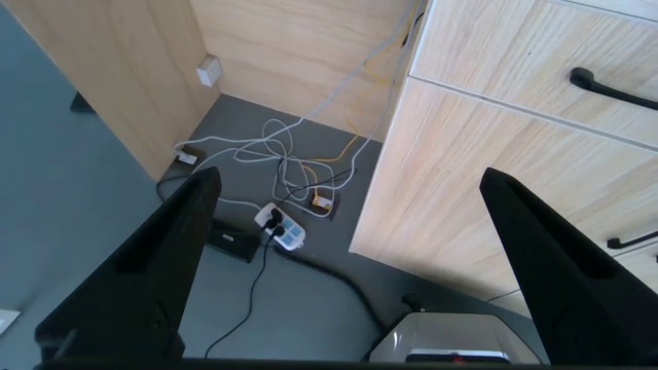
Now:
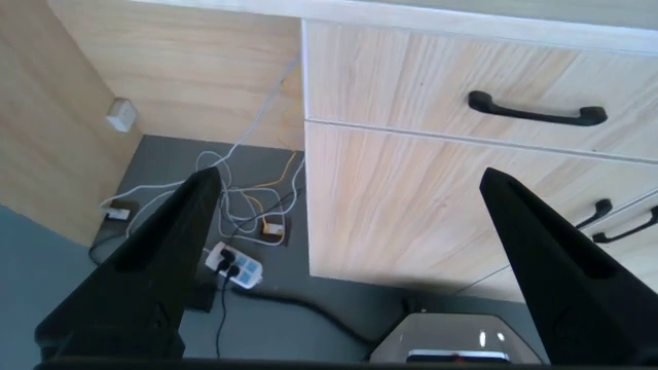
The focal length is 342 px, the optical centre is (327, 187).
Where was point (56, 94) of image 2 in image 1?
[164, 38]
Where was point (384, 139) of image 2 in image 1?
[474, 107]
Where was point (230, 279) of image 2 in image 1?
[274, 237]
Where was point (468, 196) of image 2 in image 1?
[538, 183]
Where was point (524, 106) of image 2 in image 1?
[624, 90]
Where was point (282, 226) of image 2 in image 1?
[330, 201]
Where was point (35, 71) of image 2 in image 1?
[154, 15]
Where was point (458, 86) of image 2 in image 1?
[564, 60]
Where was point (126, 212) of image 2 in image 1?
[194, 158]
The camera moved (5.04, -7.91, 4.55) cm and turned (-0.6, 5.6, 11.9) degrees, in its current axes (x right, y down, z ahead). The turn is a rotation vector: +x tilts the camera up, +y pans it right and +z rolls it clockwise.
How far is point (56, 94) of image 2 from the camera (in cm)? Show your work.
Match in image 1: (164, 38)
Lens distortion: small
Corrected for the turn = (164, 38) rotated by (0.6, -5.6, -11.9) degrees = (90, 68)
Shift in x = 90 - 56 = 34 px
Pixels from centre = 90 - 327 = -237 px
Depth = (focal length * move right - pixels from centre * move ahead) / shift = (342 * 5.04 - (-237) * 4.55) / 34 = (1723.68 - (-1078.35)) / 34 = 2802.03 / 34 = 82.4 cm
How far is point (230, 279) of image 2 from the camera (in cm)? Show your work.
Match in image 1: (274, 237)
Lens distortion: small
Corrected for the turn = (274, 237) rotated by (0.6, -5.6, -11.9) degrees = (251, 248)
Shift in y = 248 - 279 = -31 px
Pixels from centre = 248 - 187 = 61 px
Depth = (focal length * move down - pixels from centre * move ahead) / shift = (342 * (-7.91) - 61 * 4.55) / (-31) = (-2705.22 - 277.55) / (-31) = -2982.77 / (-31) = 96.2 cm
